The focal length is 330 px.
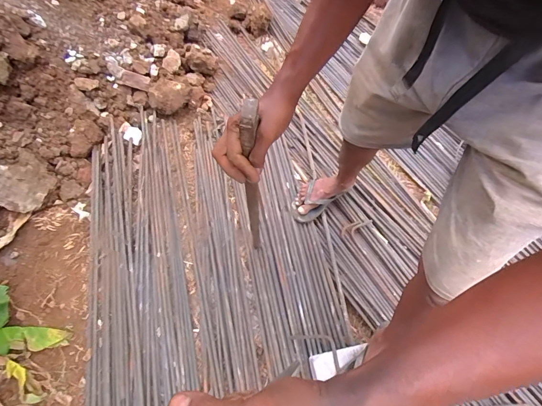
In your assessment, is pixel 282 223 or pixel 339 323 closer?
pixel 339 323

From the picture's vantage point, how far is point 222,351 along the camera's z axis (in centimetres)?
110.9

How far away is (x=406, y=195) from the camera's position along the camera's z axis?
1.418 metres

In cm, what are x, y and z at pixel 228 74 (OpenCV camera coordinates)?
(-21.3, -64.3, 166.7)

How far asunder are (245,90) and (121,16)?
0.672 meters

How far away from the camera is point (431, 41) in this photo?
46.5cm

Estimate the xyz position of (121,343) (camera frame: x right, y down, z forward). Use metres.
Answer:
(-0.484, 0.458, 1.086)

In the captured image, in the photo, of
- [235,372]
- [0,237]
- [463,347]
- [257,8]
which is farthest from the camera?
[257,8]

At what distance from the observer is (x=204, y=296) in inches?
46.51

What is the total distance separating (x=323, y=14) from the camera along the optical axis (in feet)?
1.395

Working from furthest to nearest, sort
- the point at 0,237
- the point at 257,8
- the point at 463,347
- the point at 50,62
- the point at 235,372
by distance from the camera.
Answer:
1. the point at 257,8
2. the point at 50,62
3. the point at 0,237
4. the point at 235,372
5. the point at 463,347

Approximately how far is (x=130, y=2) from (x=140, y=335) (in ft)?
5.070

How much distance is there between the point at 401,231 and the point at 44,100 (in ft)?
5.092

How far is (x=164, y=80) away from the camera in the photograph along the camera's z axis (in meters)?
1.508

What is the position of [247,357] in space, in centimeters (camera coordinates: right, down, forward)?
(-7.7, 51.1, 109.3)

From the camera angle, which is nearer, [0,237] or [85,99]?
[0,237]

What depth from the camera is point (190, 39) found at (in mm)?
1710

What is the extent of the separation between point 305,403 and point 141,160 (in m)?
1.346

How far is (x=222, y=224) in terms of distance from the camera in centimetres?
129.7

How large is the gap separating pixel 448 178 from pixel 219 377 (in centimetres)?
118.4

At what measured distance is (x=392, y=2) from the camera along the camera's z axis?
57.4 centimetres

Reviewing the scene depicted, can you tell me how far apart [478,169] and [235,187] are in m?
1.002

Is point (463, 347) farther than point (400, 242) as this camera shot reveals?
No
